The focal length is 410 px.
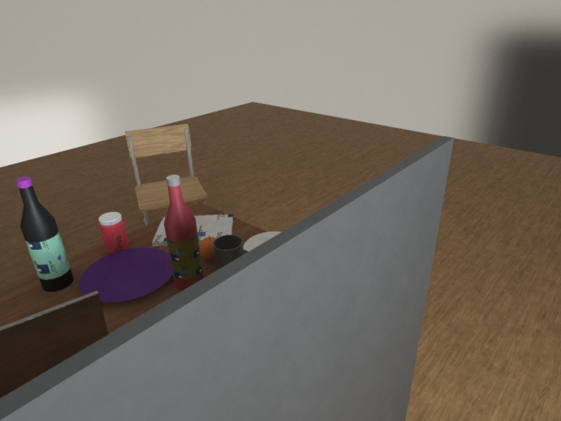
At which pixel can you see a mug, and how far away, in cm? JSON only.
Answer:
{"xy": [227, 255], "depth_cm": 107.6}

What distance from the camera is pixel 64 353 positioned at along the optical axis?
74.2 centimetres

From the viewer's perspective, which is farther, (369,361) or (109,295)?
(109,295)

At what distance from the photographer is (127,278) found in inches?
43.35

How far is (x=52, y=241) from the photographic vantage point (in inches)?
40.05

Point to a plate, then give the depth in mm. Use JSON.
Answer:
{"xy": [127, 274], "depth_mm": 1116}

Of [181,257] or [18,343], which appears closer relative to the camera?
[18,343]

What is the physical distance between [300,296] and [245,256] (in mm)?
124

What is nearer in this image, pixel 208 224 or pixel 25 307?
pixel 25 307

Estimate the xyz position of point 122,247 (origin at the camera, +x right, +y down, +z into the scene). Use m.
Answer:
(-0.469, 0.109, 1.216)

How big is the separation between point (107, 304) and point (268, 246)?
703 millimetres

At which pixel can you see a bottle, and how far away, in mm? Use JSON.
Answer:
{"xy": [43, 241], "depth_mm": 1000}

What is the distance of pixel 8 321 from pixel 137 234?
0.432 metres

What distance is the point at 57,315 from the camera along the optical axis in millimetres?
682

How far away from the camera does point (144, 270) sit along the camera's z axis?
113.1cm

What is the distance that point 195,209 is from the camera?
146.4cm

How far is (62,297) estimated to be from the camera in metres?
1.041

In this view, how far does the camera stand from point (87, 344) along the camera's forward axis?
76.5 cm

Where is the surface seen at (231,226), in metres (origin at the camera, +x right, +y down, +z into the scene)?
(-0.159, 0.053, 1.315)

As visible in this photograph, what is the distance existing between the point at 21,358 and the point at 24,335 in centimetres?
5.8
